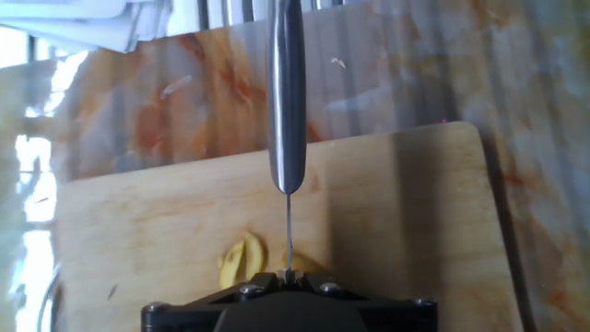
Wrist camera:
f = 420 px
the depth at the potatoes seen at (241, 263) in mm? No need to be exact. Reply in plain English.
In this image, the depth of the potatoes seen at (241, 263) is roughly 306 mm.
How far would I have to move to get from the bamboo board seen at (405, 230) to point (112, 157) in a straight line in mm? No need to be exact. Reply in plain English.
The Euclidean distance from the bamboo board seen at (405, 230) to point (112, 157) measures 248 mm.
Between the bamboo board seen at (405, 230) and point (1, 120), what's closest to the camera? Reply in plain English.
Measured from the camera, the closer of the bamboo board seen at (405, 230) and point (1, 120) is the bamboo board seen at (405, 230).
How much distance separates the camera from point (180, 196) in mm? No need to be exact. Reply in plain English.
The distance between the lens and point (180, 196) is 326 mm.
If I'm looking through this camera, how far away is point (575, 292) in mm? No need to be exact. Reply in plain English.
The estimated depth of point (575, 292) from the camera is 310 mm.
How far away from the viewer does point (15, 224) sit in mm? No need to be exact. Reply in plain English.
The camera sees point (15, 224) at a depth of 350 mm.
